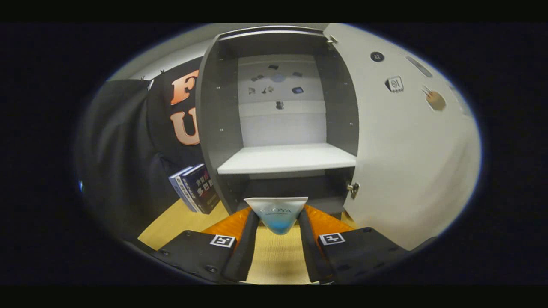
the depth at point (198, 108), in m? ~0.252 m
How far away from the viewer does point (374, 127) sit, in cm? ~24.1 cm
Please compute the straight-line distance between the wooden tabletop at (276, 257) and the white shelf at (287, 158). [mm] ~348 mm
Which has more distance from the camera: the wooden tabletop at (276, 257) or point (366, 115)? the wooden tabletop at (276, 257)
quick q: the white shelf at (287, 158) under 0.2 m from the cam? no
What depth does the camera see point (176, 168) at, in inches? ~35.2 in
